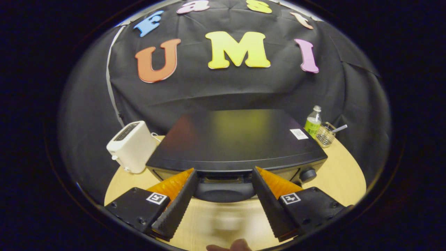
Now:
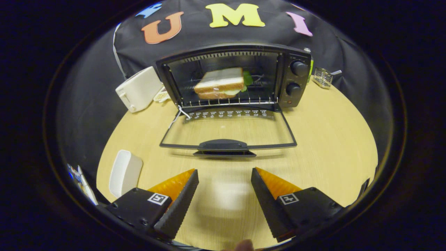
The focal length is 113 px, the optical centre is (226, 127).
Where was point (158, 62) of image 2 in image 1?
moved
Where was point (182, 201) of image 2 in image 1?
on the gripper
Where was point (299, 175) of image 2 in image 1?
out of view
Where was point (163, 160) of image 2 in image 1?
out of view
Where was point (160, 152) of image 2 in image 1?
out of view
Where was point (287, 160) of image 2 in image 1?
out of view
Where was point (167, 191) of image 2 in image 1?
on the gripper
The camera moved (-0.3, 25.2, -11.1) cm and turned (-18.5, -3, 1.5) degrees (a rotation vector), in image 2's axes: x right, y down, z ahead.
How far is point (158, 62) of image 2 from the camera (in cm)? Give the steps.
Match in image 1: it moved, so can't triangulate
Depth by eye ≈ 16.3 cm
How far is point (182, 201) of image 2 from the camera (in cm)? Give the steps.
Match in image 1: it moves with the camera, so can't triangulate
Depth by eye ≈ 7.4 cm
